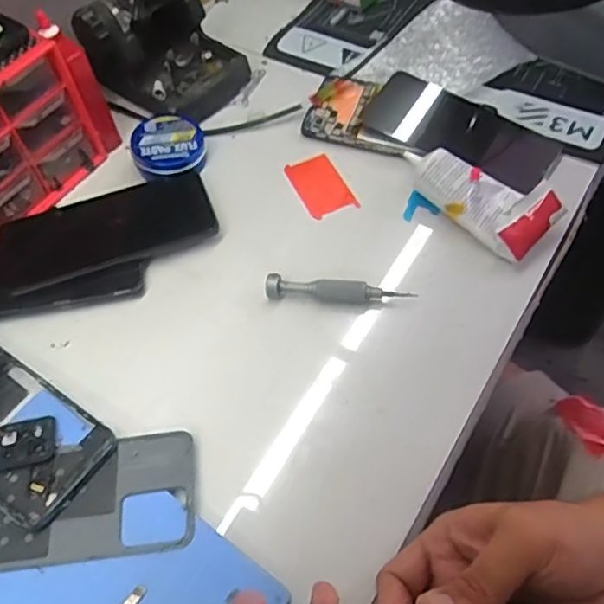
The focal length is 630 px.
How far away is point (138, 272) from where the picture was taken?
1.593 ft

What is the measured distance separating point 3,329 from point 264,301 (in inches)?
7.68

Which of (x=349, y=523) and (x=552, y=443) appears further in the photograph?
(x=552, y=443)

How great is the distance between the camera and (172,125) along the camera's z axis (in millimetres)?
551

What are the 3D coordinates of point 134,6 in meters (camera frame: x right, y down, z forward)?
(-0.144, -0.255, 0.543)

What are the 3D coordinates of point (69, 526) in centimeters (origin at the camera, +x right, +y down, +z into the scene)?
(-14.1, 13.7, 38.3)

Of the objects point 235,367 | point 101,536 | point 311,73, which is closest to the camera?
point 101,536

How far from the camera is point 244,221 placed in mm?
511

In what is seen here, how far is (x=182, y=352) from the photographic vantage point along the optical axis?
18.11 inches

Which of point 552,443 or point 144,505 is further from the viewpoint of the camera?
point 552,443

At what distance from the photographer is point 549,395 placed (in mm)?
649

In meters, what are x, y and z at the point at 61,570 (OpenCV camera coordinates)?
(-0.142, 0.158, 0.369)

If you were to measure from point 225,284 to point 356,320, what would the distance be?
0.106 m

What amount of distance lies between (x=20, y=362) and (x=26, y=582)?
0.499ft

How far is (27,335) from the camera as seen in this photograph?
0.466 m

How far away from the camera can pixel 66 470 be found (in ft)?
1.310

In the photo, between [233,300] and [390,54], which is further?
[390,54]

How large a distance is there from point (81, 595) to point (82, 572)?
1.3cm

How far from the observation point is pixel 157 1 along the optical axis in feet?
1.923

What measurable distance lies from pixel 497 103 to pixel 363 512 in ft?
1.225

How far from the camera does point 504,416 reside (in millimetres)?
614

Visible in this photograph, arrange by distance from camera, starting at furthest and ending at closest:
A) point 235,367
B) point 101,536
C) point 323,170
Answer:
1. point 323,170
2. point 235,367
3. point 101,536

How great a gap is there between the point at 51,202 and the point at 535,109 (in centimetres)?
42.9
